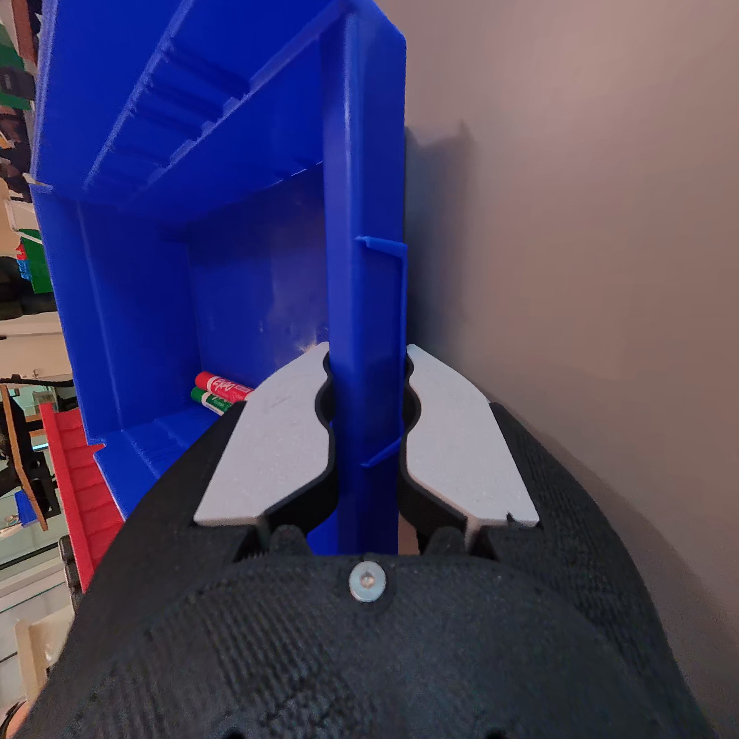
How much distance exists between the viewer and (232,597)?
4.8 cm

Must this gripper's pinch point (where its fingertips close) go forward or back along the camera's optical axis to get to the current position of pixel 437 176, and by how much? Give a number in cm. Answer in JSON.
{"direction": "back", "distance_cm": 1.8}

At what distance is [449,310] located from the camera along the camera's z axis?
133mm

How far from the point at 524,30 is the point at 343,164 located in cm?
7.5

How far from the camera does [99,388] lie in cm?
28.0

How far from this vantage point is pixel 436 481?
7.1 cm

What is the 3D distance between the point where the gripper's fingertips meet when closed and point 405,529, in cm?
10.3

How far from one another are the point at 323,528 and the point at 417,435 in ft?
0.306

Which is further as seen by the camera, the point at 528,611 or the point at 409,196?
the point at 409,196

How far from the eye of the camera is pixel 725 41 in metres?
0.073

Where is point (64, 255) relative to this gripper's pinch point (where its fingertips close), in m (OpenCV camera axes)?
(-0.247, -0.084, 0.107)

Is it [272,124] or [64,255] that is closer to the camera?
[272,124]

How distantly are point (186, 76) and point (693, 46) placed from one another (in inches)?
6.16

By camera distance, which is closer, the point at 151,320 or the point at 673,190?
the point at 673,190

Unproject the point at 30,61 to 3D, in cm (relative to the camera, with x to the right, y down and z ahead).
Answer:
(-102.8, -93.4, 93.9)

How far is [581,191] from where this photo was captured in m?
0.096

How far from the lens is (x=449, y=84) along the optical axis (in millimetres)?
117

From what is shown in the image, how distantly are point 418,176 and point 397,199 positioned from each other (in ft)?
0.121

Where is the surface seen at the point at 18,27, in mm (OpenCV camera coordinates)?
(-995, -970, 878)

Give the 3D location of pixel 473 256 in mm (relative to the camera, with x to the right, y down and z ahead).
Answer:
(41, -44, 122)

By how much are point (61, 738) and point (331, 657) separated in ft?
0.104

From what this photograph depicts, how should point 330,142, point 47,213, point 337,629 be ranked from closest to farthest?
point 337,629 → point 330,142 → point 47,213

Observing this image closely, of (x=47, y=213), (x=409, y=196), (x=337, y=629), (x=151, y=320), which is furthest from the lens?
(x=151, y=320)

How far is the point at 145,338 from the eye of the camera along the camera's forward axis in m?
0.297

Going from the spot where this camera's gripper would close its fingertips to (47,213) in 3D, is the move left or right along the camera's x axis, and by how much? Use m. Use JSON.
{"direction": "left", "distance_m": 0.249}

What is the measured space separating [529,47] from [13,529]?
4147mm

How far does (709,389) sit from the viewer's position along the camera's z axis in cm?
8.5
